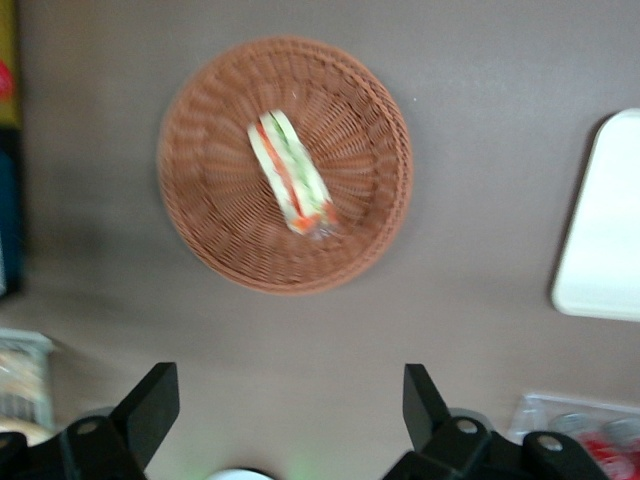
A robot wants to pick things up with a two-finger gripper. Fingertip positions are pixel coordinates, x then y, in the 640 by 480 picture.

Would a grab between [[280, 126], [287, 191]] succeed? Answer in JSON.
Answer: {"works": false, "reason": "finger_hits_object"}

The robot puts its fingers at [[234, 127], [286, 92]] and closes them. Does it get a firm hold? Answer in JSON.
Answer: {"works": false, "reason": "misses"}

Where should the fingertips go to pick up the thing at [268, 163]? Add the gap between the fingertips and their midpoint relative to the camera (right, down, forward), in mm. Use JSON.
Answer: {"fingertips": [[264, 185], [319, 155]], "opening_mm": 74, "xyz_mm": [-36, -86, 447]}

